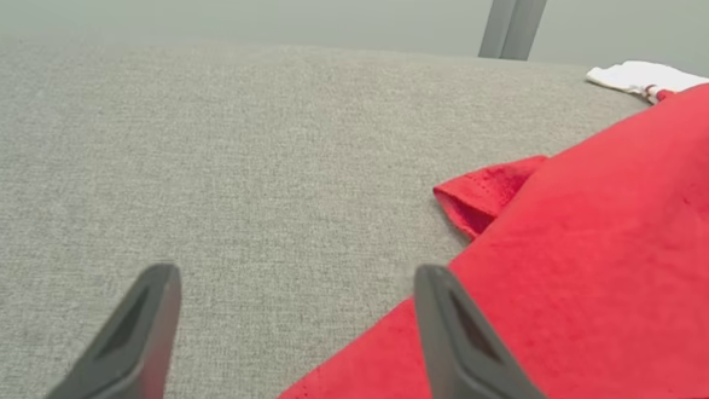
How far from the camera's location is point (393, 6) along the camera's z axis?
77.9 centimetres

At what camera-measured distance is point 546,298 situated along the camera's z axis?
21.8cm

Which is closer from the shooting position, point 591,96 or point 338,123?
point 338,123

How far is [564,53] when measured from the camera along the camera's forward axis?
2.821 feet

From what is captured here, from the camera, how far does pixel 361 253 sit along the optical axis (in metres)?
0.253

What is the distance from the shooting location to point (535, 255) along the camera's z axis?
23.1cm

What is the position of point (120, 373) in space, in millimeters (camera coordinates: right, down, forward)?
(-32, 23, 75)

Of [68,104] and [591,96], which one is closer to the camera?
[68,104]

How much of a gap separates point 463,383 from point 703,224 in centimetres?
24.4

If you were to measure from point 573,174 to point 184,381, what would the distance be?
17.8 centimetres

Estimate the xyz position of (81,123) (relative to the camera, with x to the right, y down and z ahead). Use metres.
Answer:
(-0.150, -0.043, 0.314)

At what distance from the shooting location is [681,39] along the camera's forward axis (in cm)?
87.0

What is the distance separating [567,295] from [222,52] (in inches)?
12.21

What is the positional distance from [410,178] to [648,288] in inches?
4.68

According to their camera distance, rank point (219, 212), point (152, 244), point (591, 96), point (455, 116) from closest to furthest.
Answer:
point (152, 244), point (219, 212), point (455, 116), point (591, 96)

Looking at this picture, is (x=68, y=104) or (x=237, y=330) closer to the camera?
(x=237, y=330)

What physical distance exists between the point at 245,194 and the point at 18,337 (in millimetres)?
118

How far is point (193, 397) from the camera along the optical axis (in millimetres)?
186

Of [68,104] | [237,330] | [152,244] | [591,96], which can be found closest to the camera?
[237,330]

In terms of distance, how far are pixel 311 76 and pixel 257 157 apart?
0.393 ft

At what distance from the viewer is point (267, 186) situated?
0.926ft

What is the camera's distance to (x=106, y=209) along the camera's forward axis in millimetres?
254

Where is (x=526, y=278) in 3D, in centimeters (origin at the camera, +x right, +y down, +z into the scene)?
(6.2, 2.9, 22.4)
